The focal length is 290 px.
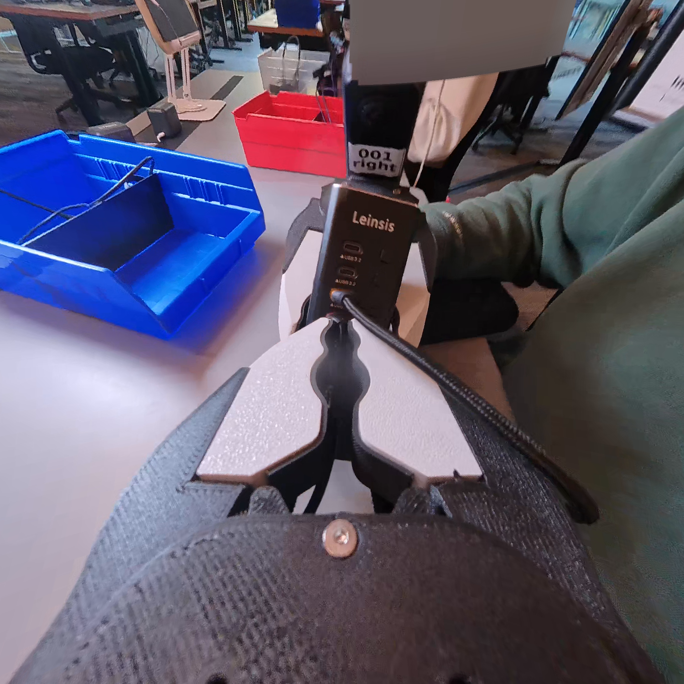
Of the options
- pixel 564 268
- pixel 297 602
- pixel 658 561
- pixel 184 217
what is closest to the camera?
pixel 297 602

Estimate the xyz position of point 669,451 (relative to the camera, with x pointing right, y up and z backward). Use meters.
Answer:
(0.196, -0.066, -0.172)

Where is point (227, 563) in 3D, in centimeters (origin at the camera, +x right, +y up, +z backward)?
(-1.9, -3.6, -4.7)

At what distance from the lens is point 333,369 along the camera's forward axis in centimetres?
13.9

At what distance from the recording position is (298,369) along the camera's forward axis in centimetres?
9.5

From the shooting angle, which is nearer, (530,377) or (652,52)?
(530,377)

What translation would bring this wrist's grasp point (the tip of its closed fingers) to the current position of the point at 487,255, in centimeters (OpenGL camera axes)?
(16.6, 9.0, -18.3)

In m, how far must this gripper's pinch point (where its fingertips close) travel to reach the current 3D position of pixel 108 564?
0.113

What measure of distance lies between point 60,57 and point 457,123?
3.366 metres

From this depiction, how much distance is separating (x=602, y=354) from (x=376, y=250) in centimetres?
20.1

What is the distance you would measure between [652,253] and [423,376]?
248 mm

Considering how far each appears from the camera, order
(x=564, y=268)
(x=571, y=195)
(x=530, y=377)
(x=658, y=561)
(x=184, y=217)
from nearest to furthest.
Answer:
1. (x=658, y=561)
2. (x=530, y=377)
3. (x=571, y=195)
4. (x=564, y=268)
5. (x=184, y=217)

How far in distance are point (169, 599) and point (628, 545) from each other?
0.262m

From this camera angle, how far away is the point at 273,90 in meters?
1.069

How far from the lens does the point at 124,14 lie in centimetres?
239.8

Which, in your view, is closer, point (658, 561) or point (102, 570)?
point (102, 570)

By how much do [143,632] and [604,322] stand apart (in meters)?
0.301

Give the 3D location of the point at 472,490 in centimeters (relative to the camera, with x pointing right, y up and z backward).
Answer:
(2.8, -3.2, -6.1)

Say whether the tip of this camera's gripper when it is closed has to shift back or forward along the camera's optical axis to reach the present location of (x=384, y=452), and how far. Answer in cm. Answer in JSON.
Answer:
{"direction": "back", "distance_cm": 7.5}

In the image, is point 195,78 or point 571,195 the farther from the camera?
point 195,78

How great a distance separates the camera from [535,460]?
0.068 m

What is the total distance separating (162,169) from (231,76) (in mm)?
1279

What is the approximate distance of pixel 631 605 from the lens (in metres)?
0.172

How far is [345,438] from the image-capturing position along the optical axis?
0.469 ft

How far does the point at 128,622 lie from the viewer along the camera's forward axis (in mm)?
41

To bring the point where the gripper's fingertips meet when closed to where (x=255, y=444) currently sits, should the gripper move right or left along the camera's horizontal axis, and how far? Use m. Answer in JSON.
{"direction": "left", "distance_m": 0.021}

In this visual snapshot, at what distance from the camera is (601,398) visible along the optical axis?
211 millimetres
